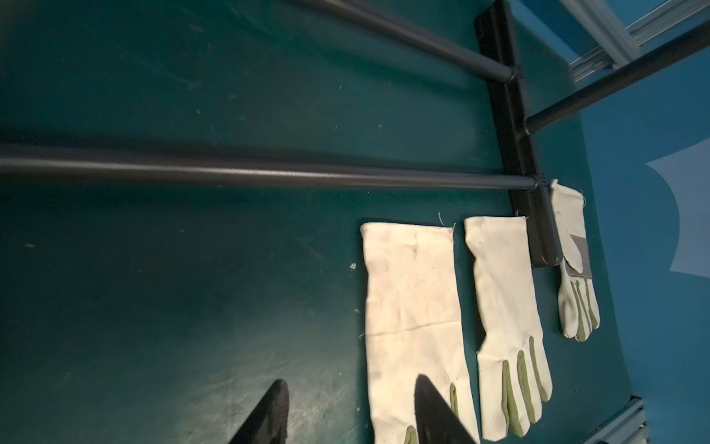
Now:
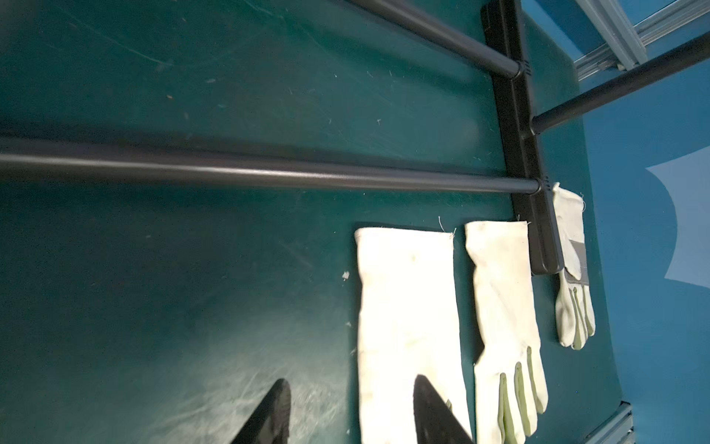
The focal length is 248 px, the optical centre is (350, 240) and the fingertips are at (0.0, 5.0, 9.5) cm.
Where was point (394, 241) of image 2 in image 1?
[397, 234]
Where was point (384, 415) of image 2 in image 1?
[391, 394]
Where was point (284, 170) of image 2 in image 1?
[291, 170]
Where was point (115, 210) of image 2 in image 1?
[151, 209]
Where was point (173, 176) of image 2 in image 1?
[192, 176]
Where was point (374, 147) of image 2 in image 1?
[377, 150]
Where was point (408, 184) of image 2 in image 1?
[408, 182]
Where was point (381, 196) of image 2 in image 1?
[384, 194]
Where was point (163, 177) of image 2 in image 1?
[183, 177]
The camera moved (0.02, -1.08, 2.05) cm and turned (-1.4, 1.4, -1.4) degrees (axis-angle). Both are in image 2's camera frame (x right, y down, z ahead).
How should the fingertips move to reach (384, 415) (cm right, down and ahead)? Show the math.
In image 1: (391, 394)
Lens distortion: small
With the camera's turn undone = (391, 394) rotated by (1.4, -1.4, 1.4) degrees = (381, 386)
Shift in y = 386 - 415 = -29 px
Pixels from centre = 386 - 240 = 146 px
Depth = (focal length * move down - pixels from centre * move ahead) / shift = (248 * (-1.08) - 146 * 2.05) / (-29) = (-267.84 - 299.3) / (-29) = -567.14 / (-29) = 19.6 cm
Right of the camera: about 2.7 cm
Down from the camera: about 12.8 cm
Offset = (right, down, depth) - fingertips = (2.7, 12.8, 19.6) - (0.0, 5.0, 9.5) = (2.7, 7.8, 10.1) cm
If I closed now, would that point be between the fingertips? no
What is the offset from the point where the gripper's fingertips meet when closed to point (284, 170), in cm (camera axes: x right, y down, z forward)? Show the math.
In image 1: (291, 170)
Lens distortion: small
With the camera's turn undone = (291, 170) rotated by (1.4, -1.4, 1.4) degrees = (286, 161)
Shift in y = 161 - 170 = -9 px, too small to triangulate
Depth by eye: about 16.1 cm
Right of the camera: about -4.3 cm
Down from the camera: about -4.3 cm
Offset = (right, down, depth) - fingertips = (-4.3, -4.3, 16.1) - (0.0, 5.0, 9.5) = (-4.3, -9.3, 6.6) cm
If I closed now, would that point be between the fingertips? no
